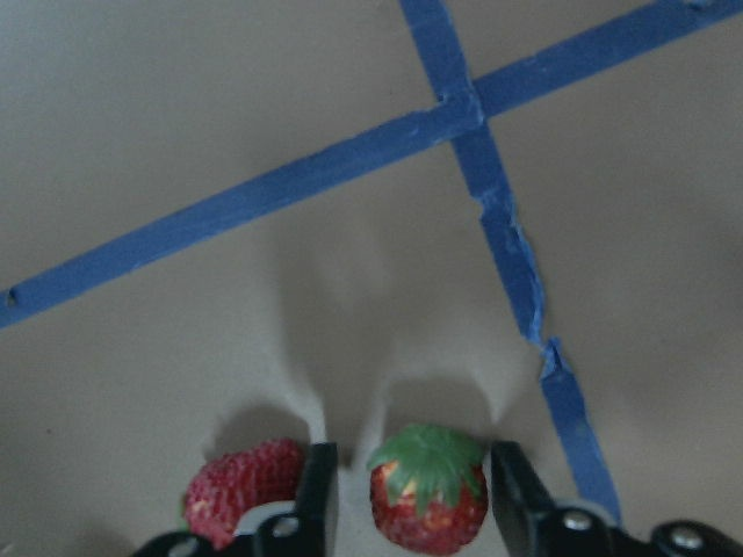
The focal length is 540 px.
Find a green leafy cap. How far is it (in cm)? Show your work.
Position in the image: (437, 457)
Edges: (405, 427), (456, 506)
Size in pixels = √((456 − 405)² + (506 − 427)²) = 94 px
True size ≈ 2.5 cm
Depth = focal length × true size ÷ size in pixels = 540 × 2.5 ÷ 94 = 14.4 cm
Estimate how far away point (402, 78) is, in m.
0.13
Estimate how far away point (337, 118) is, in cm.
13.7
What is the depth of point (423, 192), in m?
0.14
